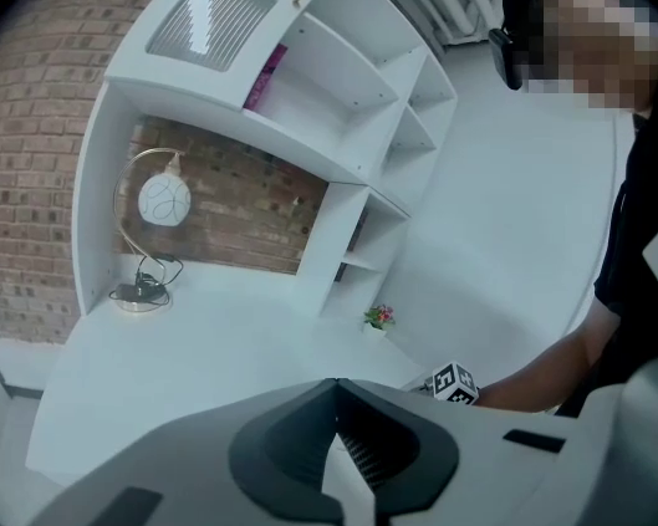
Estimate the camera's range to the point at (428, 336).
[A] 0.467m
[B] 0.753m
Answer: [B]
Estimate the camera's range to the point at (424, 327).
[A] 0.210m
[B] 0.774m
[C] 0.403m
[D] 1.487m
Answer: [B]
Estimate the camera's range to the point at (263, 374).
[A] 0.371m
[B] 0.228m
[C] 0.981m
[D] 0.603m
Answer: [A]
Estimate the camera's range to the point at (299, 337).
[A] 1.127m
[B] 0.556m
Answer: [B]
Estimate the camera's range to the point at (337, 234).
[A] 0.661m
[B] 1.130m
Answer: [A]
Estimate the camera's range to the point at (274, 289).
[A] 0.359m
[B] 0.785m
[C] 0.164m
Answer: [B]
